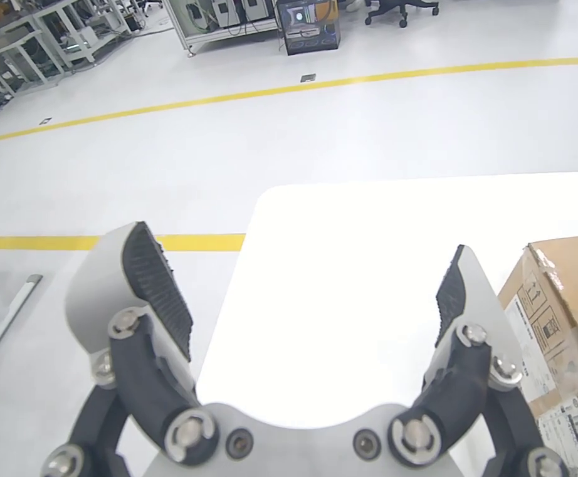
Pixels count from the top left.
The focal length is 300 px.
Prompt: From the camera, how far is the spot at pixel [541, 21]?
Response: 7.6 ft.

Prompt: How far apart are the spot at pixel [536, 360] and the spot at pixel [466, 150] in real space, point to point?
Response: 5.1 ft.

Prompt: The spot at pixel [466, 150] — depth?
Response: 5.1 ft.

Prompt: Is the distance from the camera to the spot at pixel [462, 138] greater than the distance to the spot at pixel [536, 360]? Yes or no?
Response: Yes.

